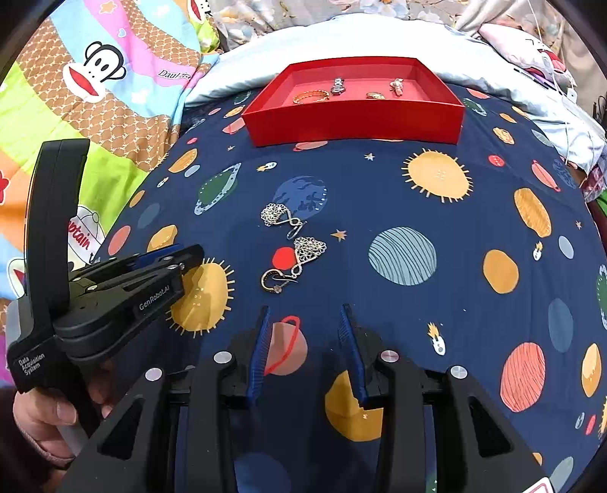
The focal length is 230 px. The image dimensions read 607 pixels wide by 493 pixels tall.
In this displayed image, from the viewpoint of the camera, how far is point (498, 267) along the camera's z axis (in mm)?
132

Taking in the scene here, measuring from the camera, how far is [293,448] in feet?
0.351

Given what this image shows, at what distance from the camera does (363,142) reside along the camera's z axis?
0.226 m

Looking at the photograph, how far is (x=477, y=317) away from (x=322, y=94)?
1.207 ft

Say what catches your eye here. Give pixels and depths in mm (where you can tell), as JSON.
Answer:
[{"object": "navy cloth", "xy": [417, 212], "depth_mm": 172}, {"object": "pale pillow", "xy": [341, 34]}]

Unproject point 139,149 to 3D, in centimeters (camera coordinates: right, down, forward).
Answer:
(-34.8, -22.3, 36.8)

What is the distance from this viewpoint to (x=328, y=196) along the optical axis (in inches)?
7.87

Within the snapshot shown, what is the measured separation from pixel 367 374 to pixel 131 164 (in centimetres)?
51.5

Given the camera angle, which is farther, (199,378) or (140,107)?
(140,107)

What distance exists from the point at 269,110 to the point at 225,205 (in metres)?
0.113

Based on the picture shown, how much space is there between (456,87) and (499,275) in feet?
1.267

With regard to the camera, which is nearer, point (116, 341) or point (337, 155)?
point (116, 341)

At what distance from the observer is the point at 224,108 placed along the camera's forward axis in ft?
1.319

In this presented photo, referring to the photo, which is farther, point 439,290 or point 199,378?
point 439,290

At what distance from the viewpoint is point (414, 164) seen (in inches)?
7.74

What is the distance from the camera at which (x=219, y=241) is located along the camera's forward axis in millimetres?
202

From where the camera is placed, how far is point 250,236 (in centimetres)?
19.7

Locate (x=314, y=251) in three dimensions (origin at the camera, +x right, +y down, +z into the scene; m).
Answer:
(0.007, -0.003, 0.175)
